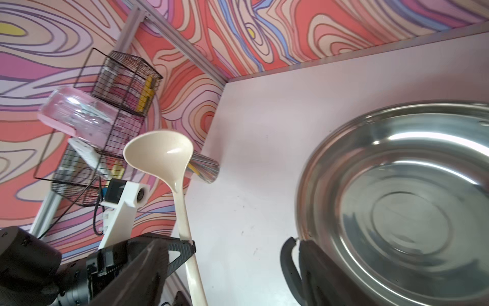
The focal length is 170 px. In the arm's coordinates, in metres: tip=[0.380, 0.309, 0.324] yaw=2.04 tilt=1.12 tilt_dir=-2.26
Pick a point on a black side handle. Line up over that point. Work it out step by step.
Black side handle: at (289, 270)
Going straight down, the gripper lands at: (350, 254)
Offset right in the picture ≈ -0.063 m
Offset up in the picture ≈ -0.021 m
Picture right, in the arm's axes = (cos(yaw), sin(yaw)) = (cos(2.04), sin(2.04)) = (-0.452, 0.892)
Picture up, in the arm's axes = (-sin(yaw), cos(yaw)) = (-0.892, -0.452)
Move = offset right × picture right + offset up × picture up = -0.063 × (-0.452, 0.892) + (-0.021) × (-0.892, -0.452) = (0.047, -0.047) m
New position = tip + move = (0.380, 0.309) + (0.047, -0.047) = (0.427, 0.262) m
Length of the move = √(0.047² + (-0.047)²) = 0.066 m
Lined up to begin with (within 0.02 m)? 0.066 ≥ 0.02, so no
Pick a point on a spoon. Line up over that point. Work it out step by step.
Spoon: at (158, 152)
Going straight down, the gripper lands at: (350, 254)
Offset right in the picture ≈ -0.165 m
Offset up in the picture ≈ 0.121 m
Picture right, in the arm's axes = (cos(yaw), sin(yaw)) = (cos(2.04), sin(2.04)) = (-0.452, 0.892)
Picture up, in the arm's axes = (-sin(yaw), cos(yaw)) = (-0.892, -0.452)
Move = offset right × picture right + offset up × picture up = -0.165 × (-0.452, 0.892) + 0.121 × (-0.892, -0.452) = (-0.033, -0.202) m
New position = tip + move = (0.380, 0.309) + (-0.033, -0.202) = (0.347, 0.107) m
Length of the move = √((-0.033)² + (-0.202)²) = 0.205 m
Lined up to begin with (within 0.02 m)? 0.205 ≥ 0.02, so no
